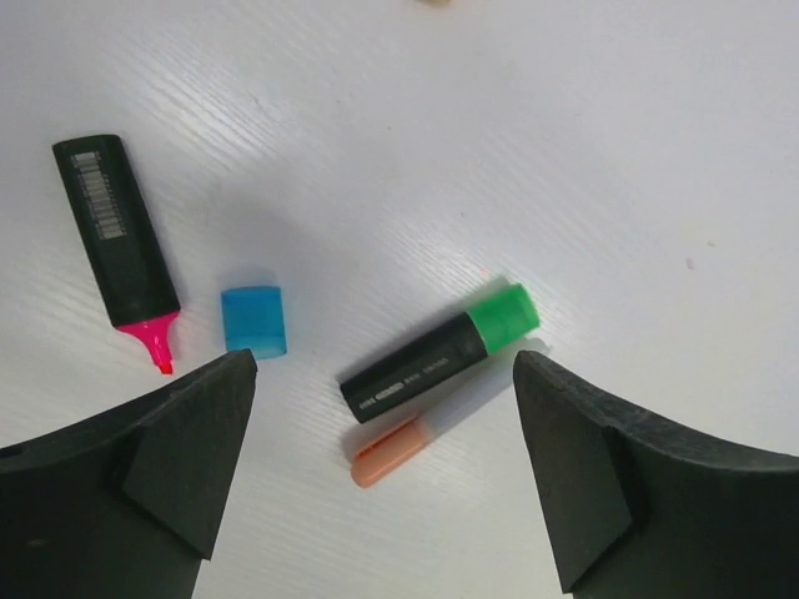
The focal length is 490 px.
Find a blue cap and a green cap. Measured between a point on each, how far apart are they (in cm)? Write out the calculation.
Blue cap: at (251, 308), depth ≈ 21.0 cm
Green cap: at (506, 317), depth ≈ 24.1 cm
Offset in the image plane ≈ 11.6 cm
Depth offset = 24.1 - 21.0 = 3.1 cm
Distance = sqrt(offset in the image plane^2 + depth offset^2) = sqrt(11.6^2 + 3.1^2) = 12.0 cm
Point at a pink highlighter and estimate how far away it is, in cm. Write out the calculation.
Location: (129, 265)
Edge pixels: (84, 138), (165, 374)
Apparent span = sqrt((165 - 84)^2 + (374 - 138)^2) = 250 px
Actual span ≈ 9.6 cm
Distance = focal length * actual span / apparent span = 490 * 9.6 / 250 = 18.8 cm
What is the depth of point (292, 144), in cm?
20.8
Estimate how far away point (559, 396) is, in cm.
10.8
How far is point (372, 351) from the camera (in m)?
0.24
